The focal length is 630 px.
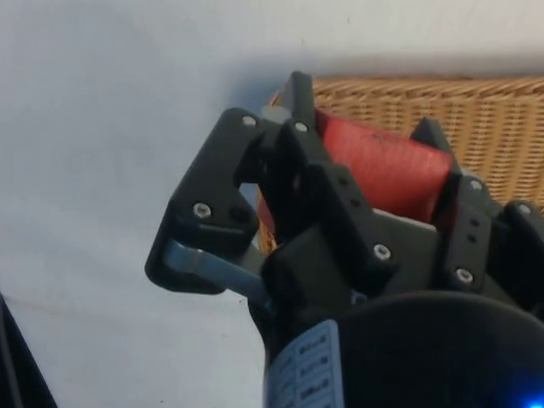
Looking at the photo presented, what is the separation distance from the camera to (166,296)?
0.64 meters

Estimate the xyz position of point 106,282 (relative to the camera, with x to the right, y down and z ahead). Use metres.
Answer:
(-0.161, 0.077, 0.623)

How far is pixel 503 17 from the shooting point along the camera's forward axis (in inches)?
18.10

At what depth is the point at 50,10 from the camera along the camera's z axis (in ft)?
1.44

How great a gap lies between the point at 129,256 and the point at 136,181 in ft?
0.30

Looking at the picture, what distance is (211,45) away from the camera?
1.517ft

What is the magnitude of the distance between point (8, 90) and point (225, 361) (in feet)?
1.26

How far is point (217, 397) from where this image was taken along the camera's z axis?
0.77 metres

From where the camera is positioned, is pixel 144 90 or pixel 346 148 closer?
pixel 346 148

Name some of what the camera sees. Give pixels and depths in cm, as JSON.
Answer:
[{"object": "cube", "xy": [382, 171], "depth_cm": 19.3}, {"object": "basket", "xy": [534, 148], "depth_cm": 52.4}]

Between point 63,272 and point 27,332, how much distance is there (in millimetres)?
104

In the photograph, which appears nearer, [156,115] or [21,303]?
[156,115]

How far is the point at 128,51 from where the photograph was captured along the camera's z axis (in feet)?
1.52

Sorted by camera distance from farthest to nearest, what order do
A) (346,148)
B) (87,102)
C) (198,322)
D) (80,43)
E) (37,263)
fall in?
(198,322)
(37,263)
(87,102)
(80,43)
(346,148)

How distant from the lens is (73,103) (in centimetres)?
48.8

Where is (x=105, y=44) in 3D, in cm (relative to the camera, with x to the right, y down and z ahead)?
(-11.8, -11.3, 45.8)

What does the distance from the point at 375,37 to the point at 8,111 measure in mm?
280

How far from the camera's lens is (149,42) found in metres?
0.46
